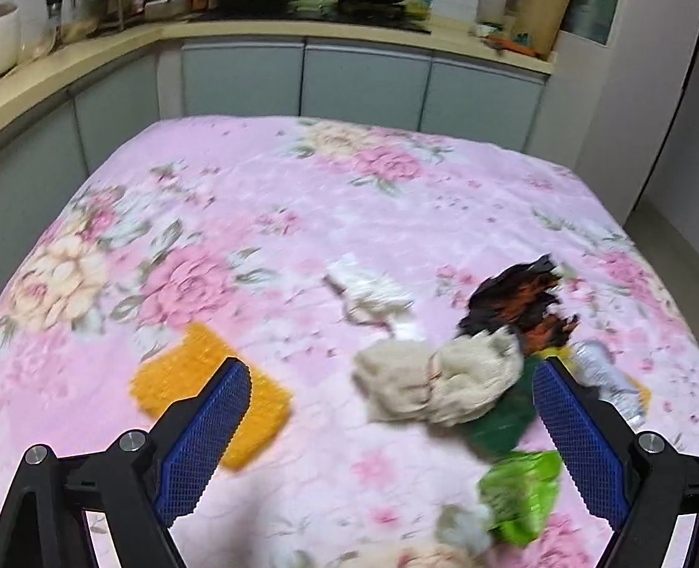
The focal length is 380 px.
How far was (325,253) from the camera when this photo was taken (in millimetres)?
310

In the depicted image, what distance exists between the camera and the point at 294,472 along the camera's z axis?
7.25 inches

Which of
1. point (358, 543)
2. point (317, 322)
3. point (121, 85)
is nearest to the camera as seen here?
point (358, 543)

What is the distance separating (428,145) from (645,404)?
401mm

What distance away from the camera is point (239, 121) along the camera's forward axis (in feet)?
1.505

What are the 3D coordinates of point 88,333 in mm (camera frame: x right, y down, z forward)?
(-187, 38, 227)

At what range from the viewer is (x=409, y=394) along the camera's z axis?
194 millimetres

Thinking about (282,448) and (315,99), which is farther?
(315,99)

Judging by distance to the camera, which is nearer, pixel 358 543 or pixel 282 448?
pixel 358 543

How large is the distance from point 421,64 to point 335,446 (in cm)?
104.7

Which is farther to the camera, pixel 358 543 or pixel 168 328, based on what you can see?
pixel 168 328

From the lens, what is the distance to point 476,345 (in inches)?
7.40

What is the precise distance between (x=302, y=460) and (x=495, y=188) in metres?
0.361

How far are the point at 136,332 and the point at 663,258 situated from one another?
2.295 meters

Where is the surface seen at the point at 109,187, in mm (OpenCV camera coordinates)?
(-257, -96, 341)

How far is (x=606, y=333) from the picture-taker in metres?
0.268

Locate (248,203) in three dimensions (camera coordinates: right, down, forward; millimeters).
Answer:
(-96, -74, 348)

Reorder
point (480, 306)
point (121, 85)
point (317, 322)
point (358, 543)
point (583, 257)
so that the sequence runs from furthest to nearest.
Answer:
point (121, 85) > point (583, 257) > point (317, 322) > point (480, 306) > point (358, 543)

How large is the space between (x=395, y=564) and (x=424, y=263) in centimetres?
23.0

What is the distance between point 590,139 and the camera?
83.0cm

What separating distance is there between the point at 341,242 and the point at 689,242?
235.9 cm

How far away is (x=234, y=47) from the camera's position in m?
0.884

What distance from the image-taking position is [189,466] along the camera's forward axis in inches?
2.92
